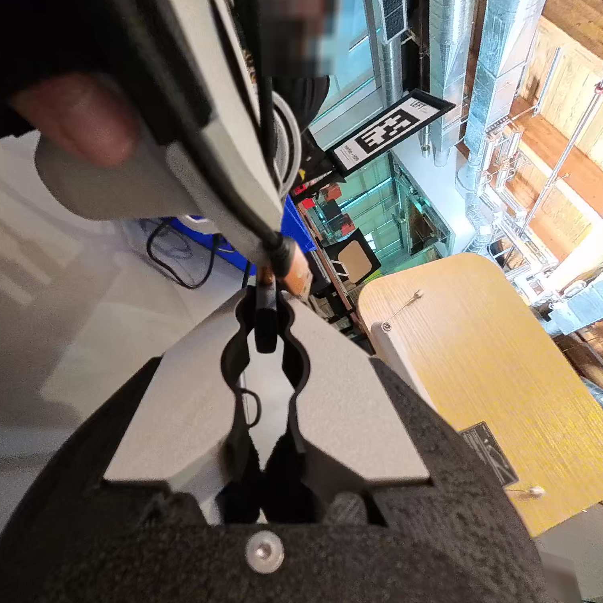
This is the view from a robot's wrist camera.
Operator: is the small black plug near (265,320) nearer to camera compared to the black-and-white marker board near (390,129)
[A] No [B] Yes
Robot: B
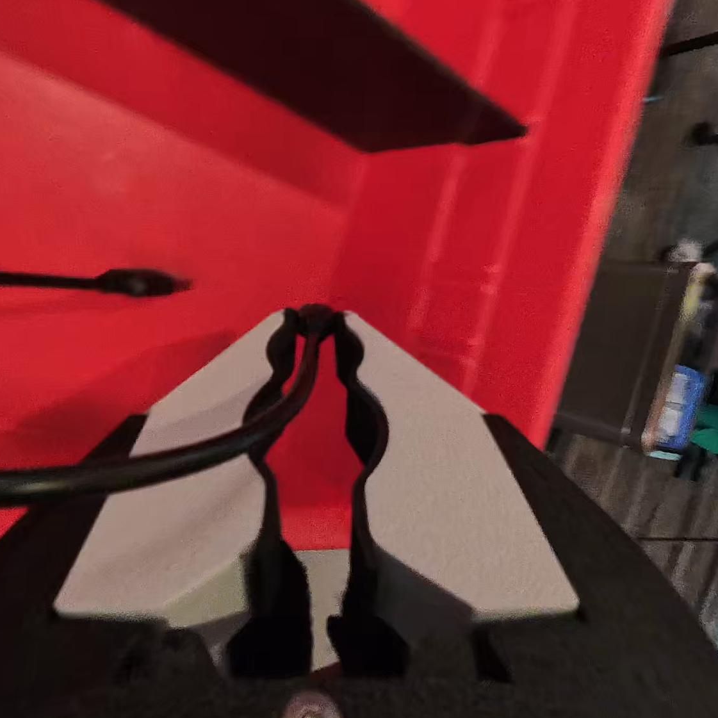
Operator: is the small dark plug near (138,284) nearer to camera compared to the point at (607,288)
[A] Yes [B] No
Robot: A
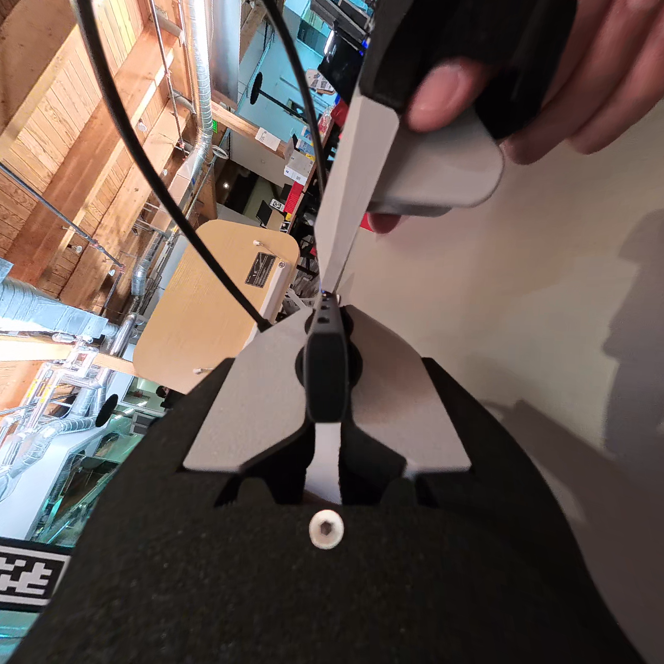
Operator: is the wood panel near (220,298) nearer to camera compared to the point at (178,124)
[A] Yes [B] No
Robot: A
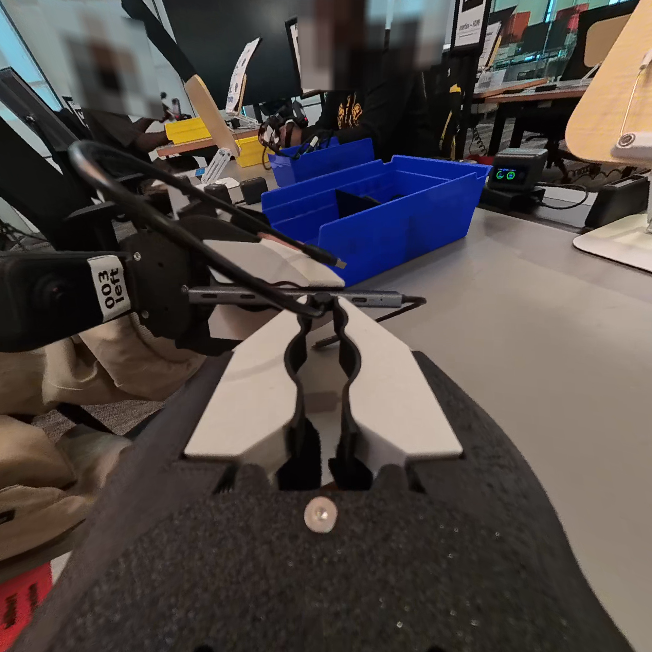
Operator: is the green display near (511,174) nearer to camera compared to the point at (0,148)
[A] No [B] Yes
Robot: B
